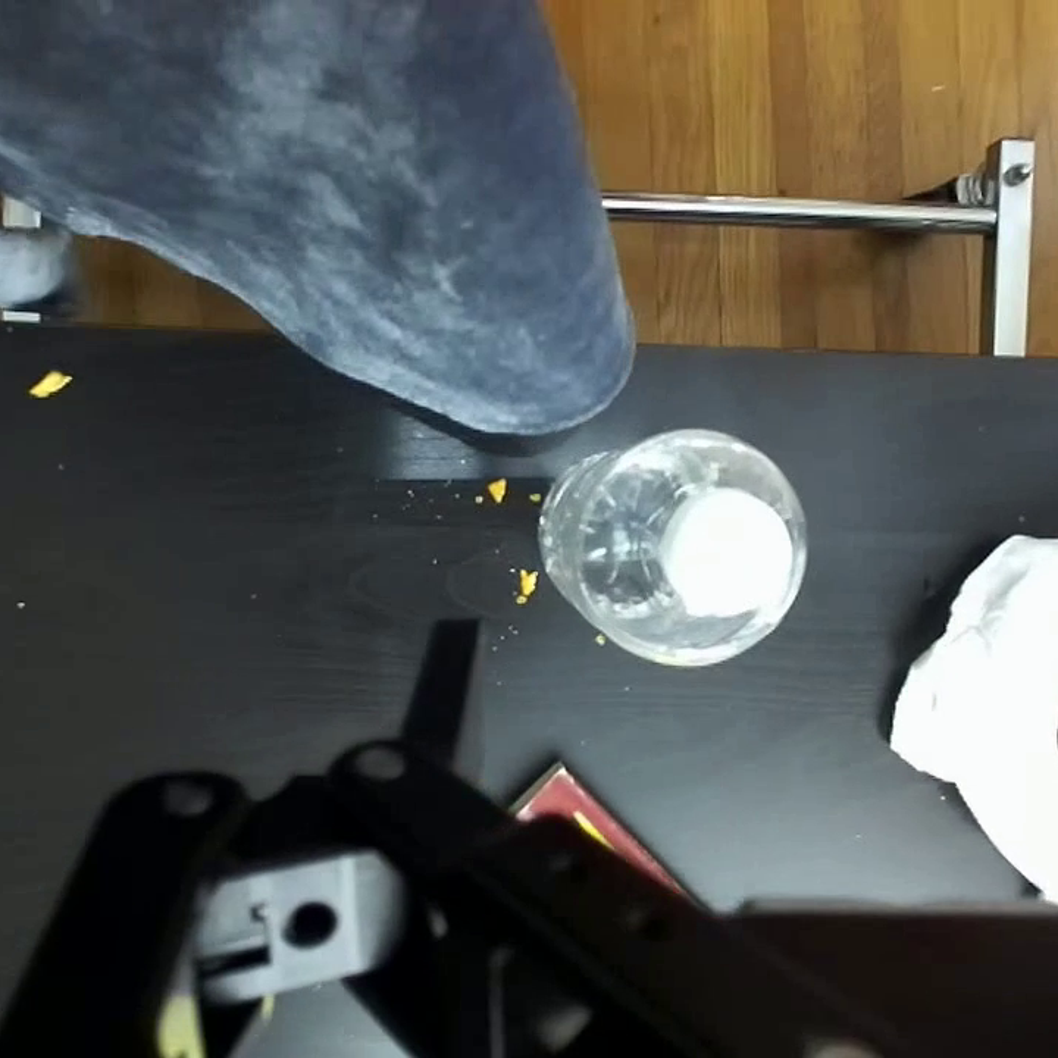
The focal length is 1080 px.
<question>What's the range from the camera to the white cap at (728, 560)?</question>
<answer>0.253m</answer>
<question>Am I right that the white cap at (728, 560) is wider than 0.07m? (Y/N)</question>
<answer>N</answer>
